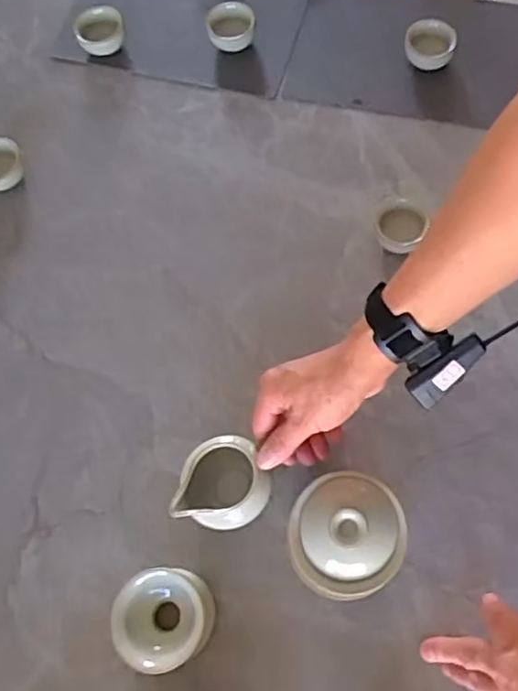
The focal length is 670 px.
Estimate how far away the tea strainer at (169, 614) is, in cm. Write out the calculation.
Edges: (161, 567), (161, 675)
Real size: about 9.1 cm
Size in the image = 675 - 567 = 108 px
Depth = focal length * real size / size in the image = 670 * 9.1 / 108 = 56.5 cm
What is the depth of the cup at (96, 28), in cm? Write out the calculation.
Edges: (99, 5), (99, 57)
Real size: about 6.3 cm
Size in the image = 57 - 5 = 52 px
Depth = focal length * real size / size in the image = 670 * 6.3 / 52 = 81.2 cm
